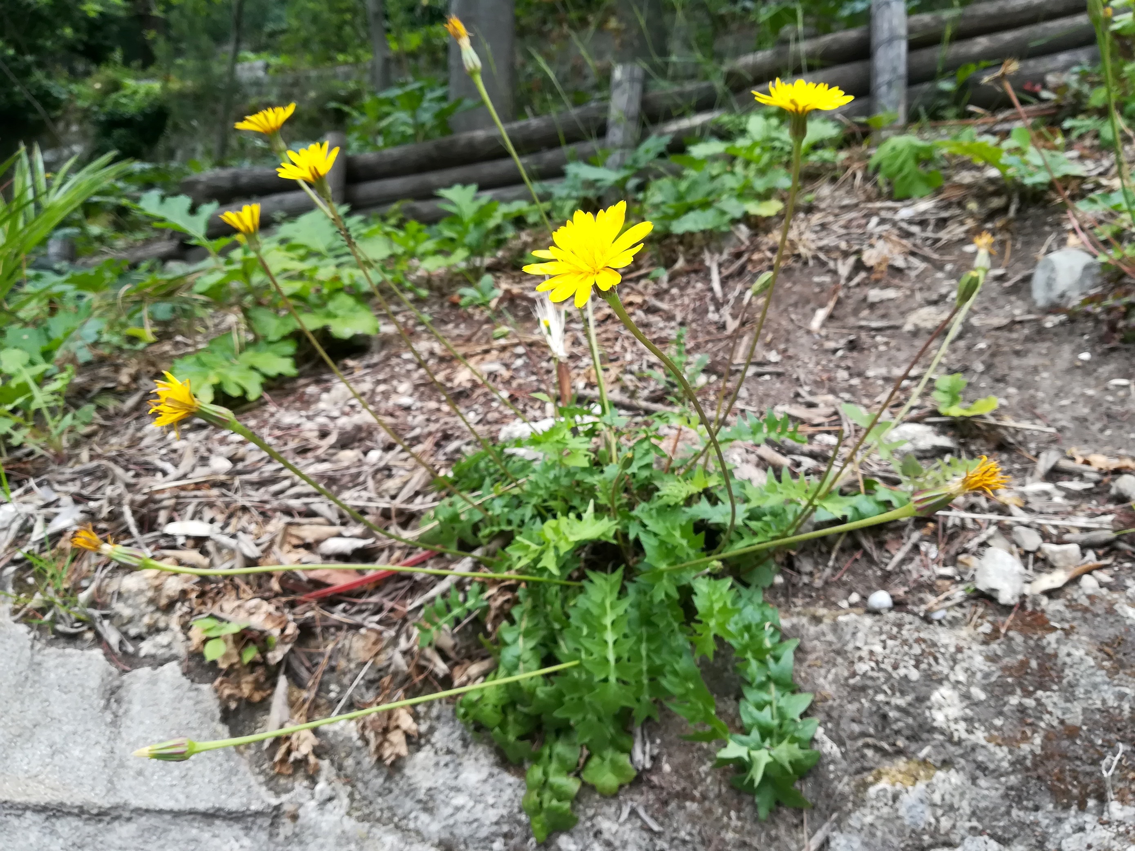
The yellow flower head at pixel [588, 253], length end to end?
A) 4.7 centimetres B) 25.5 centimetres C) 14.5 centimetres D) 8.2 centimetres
A

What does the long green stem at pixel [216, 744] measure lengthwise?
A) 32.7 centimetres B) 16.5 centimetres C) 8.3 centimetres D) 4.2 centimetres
B

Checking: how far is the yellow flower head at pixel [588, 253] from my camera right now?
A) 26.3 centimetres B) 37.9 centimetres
A

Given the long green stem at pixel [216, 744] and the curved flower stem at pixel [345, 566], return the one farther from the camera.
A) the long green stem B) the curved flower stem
B

